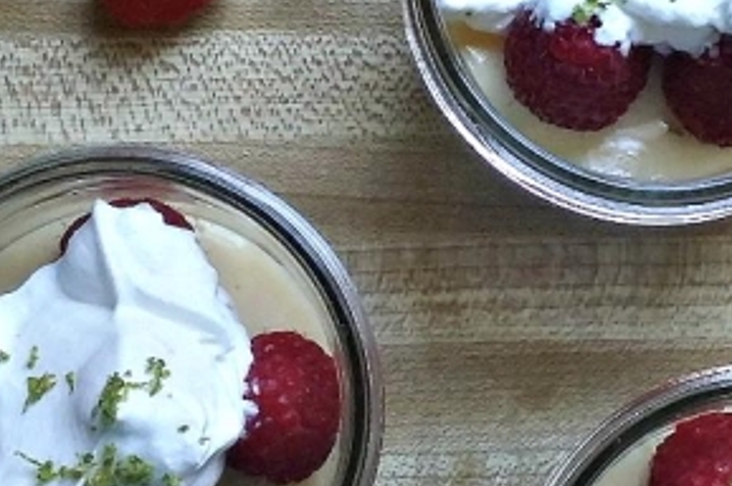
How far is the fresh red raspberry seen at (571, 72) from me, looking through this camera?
about 44.2cm
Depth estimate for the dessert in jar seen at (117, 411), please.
about 42.1cm
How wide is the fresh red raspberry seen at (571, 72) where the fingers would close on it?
about 2.2cm
